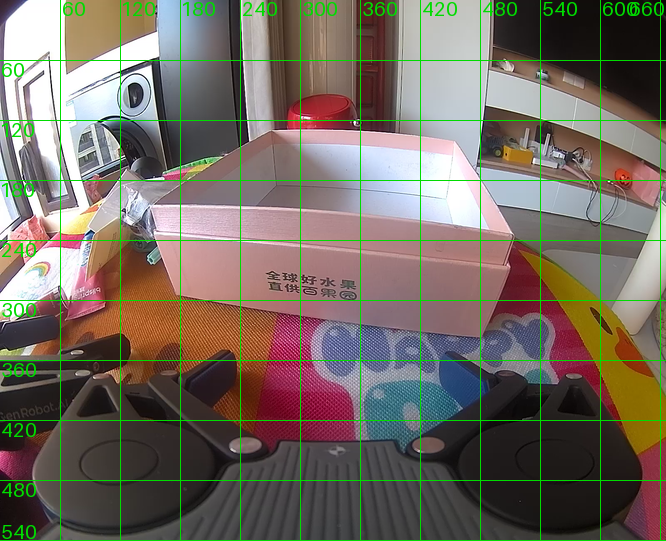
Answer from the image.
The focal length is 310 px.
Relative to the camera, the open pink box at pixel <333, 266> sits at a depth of 15 cm.
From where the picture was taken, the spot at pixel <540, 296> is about 19 cm away.
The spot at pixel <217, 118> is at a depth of 98 cm.
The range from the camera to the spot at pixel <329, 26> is 97 cm.
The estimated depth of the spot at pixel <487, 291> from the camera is 14 cm.
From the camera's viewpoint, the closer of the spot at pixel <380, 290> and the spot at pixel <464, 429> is the spot at pixel <464, 429>.
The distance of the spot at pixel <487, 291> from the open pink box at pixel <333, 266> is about 8 cm.
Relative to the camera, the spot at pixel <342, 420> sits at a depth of 13 cm.
